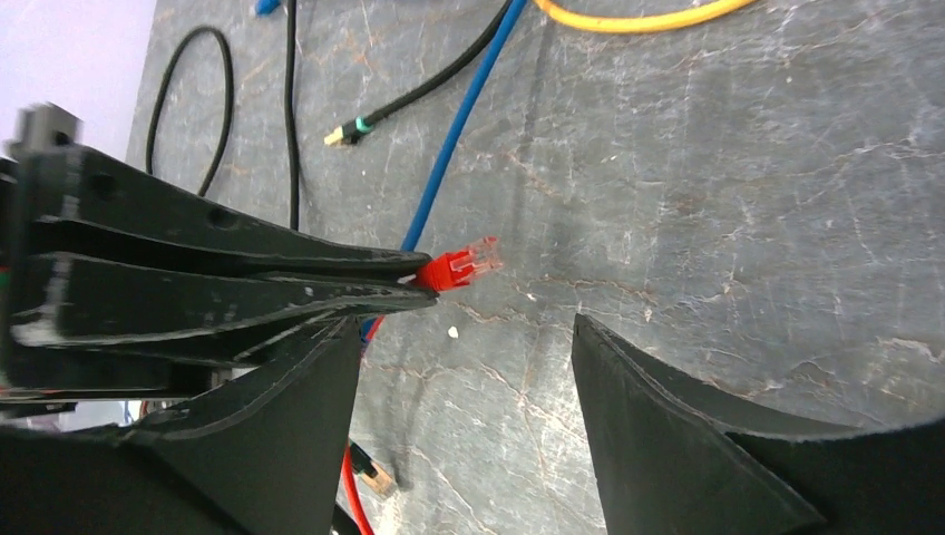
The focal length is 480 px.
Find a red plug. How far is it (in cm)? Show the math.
Position in the image: (460, 266)
Edges: (451, 252), (465, 285)
Apparent size = sqrt((465 - 451)^2 + (285 - 252)^2) = 36 px
Real size: about 1.3 cm
Distance from the camera = focal length * real size / apparent size = 480 * 1.3 / 36 = 17.3 cm
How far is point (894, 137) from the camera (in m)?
0.164
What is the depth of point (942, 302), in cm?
15.4
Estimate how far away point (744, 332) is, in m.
0.187
